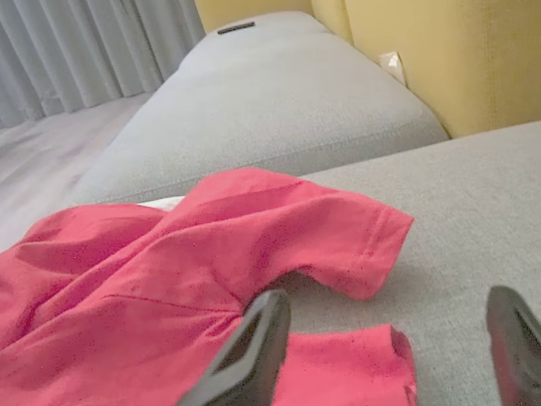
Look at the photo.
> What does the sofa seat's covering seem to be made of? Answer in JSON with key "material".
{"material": "woven fabric"}
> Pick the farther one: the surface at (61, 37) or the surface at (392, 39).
The surface at (61, 37)
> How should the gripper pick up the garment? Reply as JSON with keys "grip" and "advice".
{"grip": "gentle pinch", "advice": "Pinch a raised fold and lift slowly, without catching the seat below."}
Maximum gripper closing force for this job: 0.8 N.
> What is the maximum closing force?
The maximum closing force is 0.8 N.
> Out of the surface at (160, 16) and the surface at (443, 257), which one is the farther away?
The surface at (160, 16)
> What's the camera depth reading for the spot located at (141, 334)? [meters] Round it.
0.24 m
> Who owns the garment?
The photo can't show who owns the garment, so I can't tell.
